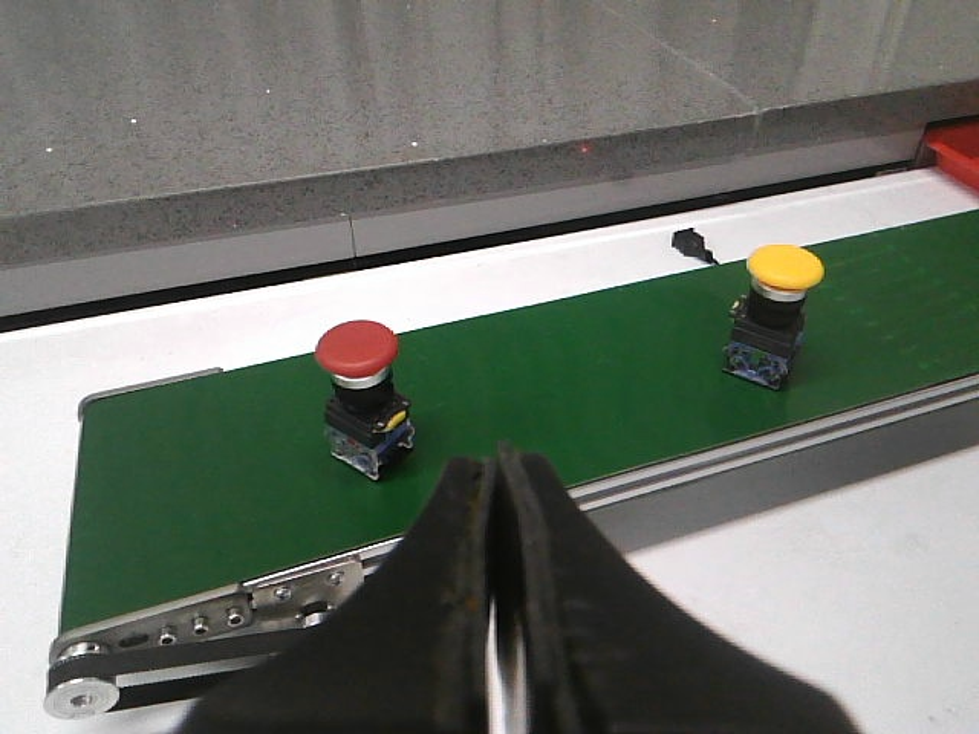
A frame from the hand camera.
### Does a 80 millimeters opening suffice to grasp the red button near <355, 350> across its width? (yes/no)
Yes.

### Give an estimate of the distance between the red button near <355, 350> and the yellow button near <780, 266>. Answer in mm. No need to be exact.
225 millimeters.

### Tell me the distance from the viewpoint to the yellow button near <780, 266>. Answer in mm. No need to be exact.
397 millimeters.

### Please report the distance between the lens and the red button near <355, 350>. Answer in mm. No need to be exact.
347 millimeters.

